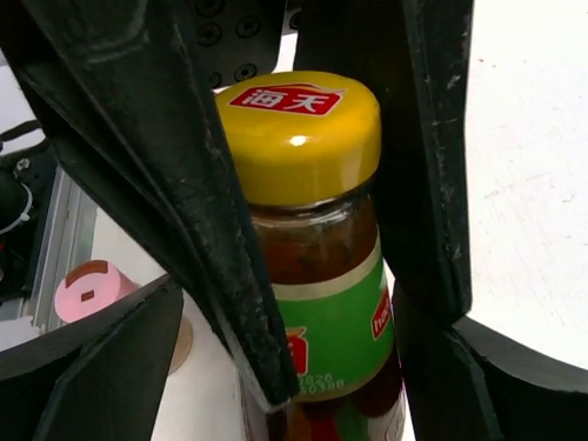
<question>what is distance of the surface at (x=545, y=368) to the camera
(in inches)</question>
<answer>about 2.9 in</answer>
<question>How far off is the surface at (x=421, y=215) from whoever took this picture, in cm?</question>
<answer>about 8.8 cm</answer>
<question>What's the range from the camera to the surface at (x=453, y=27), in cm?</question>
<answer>about 7.7 cm</answer>
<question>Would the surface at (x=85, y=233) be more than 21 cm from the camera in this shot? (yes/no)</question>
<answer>yes</answer>
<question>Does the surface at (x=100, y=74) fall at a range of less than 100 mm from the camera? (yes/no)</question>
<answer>yes</answer>
